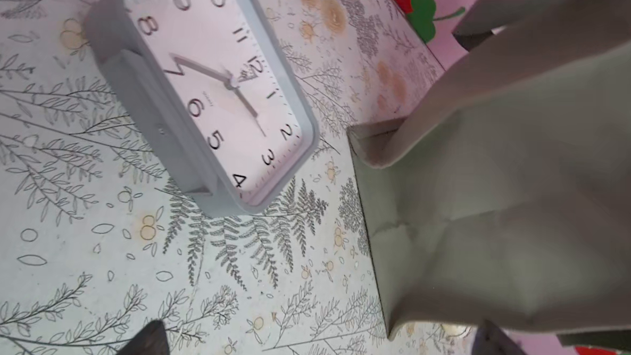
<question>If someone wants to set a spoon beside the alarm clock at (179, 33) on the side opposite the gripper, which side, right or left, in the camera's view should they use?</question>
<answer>left</answer>
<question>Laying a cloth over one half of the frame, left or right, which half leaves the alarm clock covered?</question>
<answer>left</answer>
